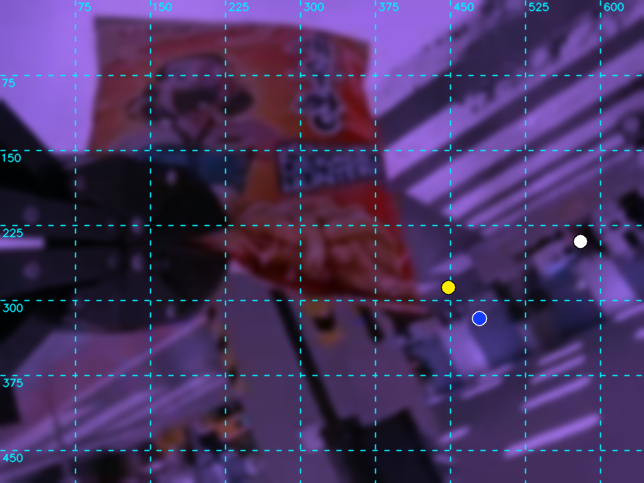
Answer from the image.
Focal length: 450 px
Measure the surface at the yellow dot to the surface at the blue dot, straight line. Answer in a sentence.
The straight-line distance between the surface at the yellow dot and the surface at the blue dot is 5.5 m.
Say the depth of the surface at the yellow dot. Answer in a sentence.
From the viewpoint of this photo, the surface at the yellow dot is 9.5 m away.
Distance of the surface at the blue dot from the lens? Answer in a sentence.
Along the camera's viewing axis, the surface at the blue dot is 14.2 m out.
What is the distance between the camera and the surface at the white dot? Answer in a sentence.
From where the picture was taken, the surface at the white dot is about 8.6 m away.
